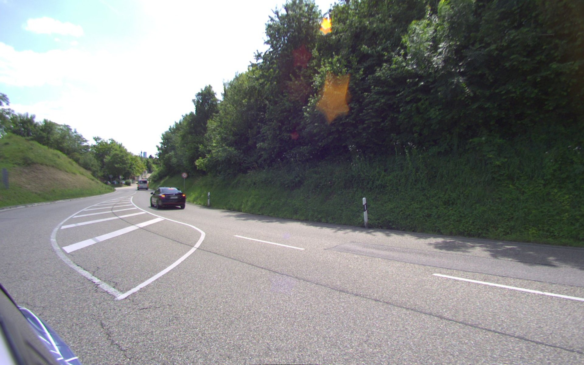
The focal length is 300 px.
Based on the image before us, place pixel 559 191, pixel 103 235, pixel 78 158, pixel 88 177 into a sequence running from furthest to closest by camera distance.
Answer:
pixel 78 158 → pixel 88 177 → pixel 103 235 → pixel 559 191

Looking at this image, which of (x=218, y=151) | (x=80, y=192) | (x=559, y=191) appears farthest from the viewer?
(x=80, y=192)

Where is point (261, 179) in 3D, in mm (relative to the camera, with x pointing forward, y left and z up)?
(20382, 1768, 161)

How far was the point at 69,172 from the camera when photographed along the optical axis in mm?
47761

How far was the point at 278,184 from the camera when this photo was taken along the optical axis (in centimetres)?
1791

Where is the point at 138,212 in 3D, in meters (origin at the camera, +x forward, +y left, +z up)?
(20.43, 10.04, -2.02)

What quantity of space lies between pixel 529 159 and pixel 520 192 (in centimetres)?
119

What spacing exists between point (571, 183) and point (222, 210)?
1752 centimetres

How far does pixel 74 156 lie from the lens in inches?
2743

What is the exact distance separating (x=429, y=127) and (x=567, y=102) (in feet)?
13.5

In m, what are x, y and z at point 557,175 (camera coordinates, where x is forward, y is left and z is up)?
(8.94, -7.95, 0.16)

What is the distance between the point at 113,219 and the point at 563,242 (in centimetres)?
1792

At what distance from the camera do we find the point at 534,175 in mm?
9346

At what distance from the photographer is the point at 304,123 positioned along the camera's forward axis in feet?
56.5

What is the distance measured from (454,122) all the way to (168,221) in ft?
43.7

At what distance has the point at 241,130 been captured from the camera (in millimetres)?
25898

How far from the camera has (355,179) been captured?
45.2 ft

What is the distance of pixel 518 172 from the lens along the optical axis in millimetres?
9626

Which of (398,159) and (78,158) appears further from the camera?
(78,158)

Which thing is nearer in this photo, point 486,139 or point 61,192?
point 486,139

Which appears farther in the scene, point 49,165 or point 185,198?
point 49,165

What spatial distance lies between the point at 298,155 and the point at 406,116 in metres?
6.56

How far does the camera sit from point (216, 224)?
1371cm
